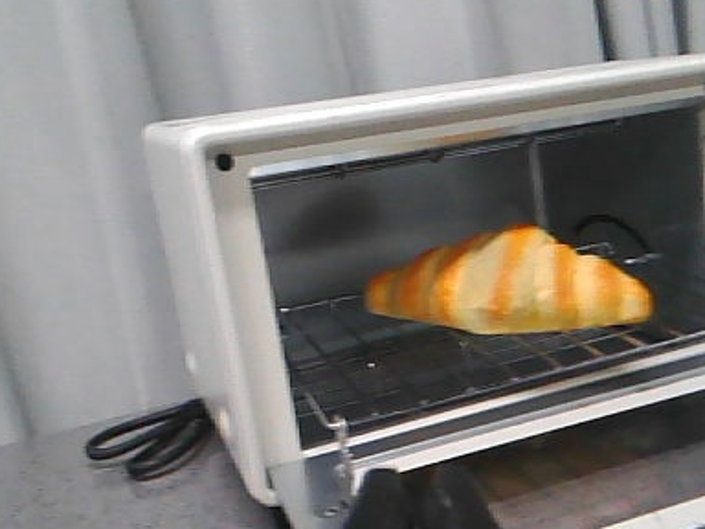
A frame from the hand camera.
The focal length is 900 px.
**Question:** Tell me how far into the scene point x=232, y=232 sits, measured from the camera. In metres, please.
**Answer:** Depth: 0.41 metres.

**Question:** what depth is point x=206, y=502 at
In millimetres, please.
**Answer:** 516 millimetres from the camera.

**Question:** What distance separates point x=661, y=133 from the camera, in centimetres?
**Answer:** Around 54 centimetres.

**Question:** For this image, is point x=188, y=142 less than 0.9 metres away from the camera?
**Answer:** yes

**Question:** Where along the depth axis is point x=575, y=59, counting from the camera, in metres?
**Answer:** 0.80 metres from the camera.

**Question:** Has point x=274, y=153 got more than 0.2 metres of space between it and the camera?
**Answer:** yes

